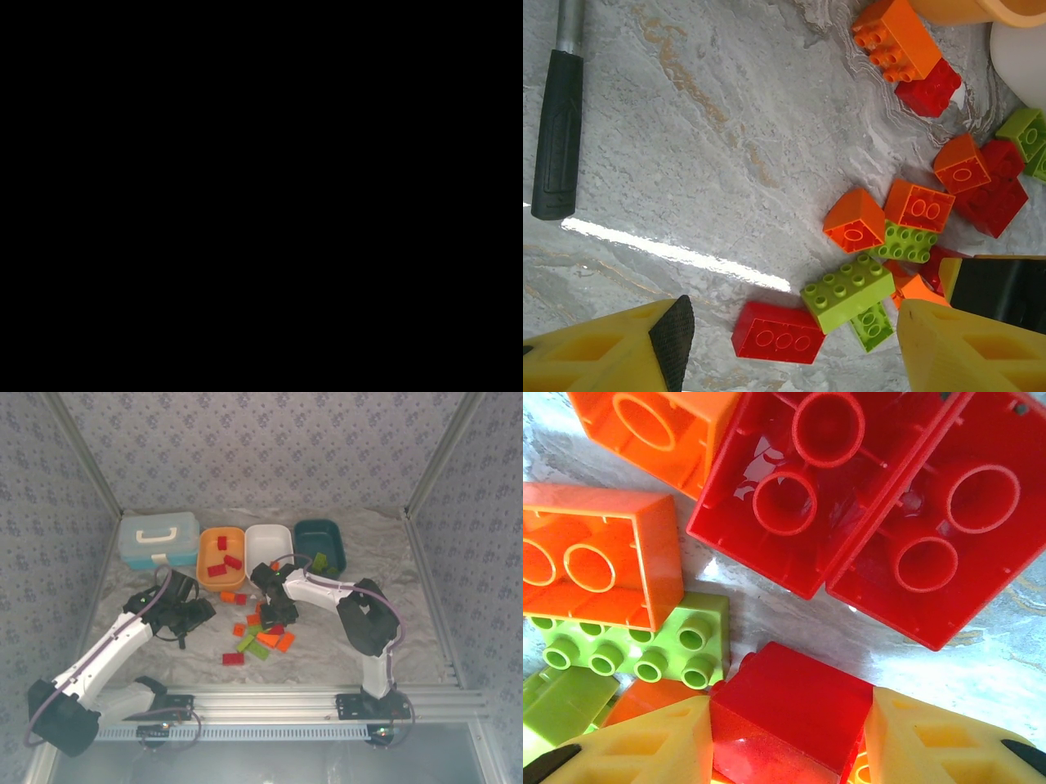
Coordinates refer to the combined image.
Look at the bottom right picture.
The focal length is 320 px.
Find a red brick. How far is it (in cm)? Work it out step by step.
Pixel: (785, 719)
Opposite edges: (711, 699), (856, 746)
Span in pixels = sqrt((856 - 711)^2 + (746 - 699)^2) = 152 px
Actual span ≈ 3.9 cm
Depth = focal length * actual span / span in pixels = 320 * 3.9 / 152 = 8.2 cm
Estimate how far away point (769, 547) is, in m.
0.072
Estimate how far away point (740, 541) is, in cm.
7.0
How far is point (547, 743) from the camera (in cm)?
10.0
